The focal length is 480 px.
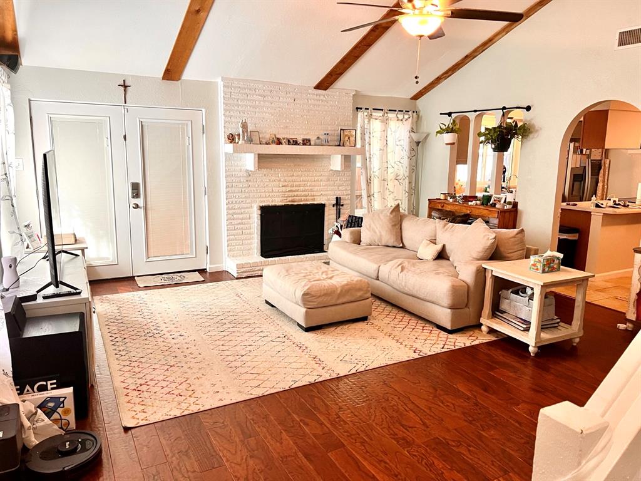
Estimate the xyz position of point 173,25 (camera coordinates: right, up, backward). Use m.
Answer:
(-1.45, 2.11, -4.71)

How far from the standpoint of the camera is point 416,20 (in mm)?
3547

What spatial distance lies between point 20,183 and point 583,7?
624 cm

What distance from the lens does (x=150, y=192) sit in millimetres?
5836

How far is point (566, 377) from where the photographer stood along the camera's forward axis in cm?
336

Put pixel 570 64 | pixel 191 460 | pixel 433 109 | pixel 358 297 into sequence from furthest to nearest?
1. pixel 433 109
2. pixel 570 64
3. pixel 358 297
4. pixel 191 460

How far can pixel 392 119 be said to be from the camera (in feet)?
24.0

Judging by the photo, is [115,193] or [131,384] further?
[115,193]

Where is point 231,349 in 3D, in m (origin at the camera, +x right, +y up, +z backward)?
(-0.69, -0.86, -3.75)

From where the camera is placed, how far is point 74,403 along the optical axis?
9.16 feet

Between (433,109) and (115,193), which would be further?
(433,109)

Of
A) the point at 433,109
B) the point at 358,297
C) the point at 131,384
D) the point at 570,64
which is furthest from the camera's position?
the point at 433,109

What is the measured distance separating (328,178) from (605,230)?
362 cm

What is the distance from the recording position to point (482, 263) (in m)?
4.14

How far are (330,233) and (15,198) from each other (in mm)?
3858

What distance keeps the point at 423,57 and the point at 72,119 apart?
4.35 meters

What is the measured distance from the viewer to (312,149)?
6.41 metres

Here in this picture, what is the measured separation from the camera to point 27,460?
2.21m

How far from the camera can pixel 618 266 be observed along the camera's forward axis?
6.11 meters

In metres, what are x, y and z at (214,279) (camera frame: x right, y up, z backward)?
(-1.31, -0.47, -5.89)

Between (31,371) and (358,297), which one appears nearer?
(31,371)

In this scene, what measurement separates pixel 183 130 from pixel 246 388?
378 cm

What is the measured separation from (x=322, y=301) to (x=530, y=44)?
406 centimetres
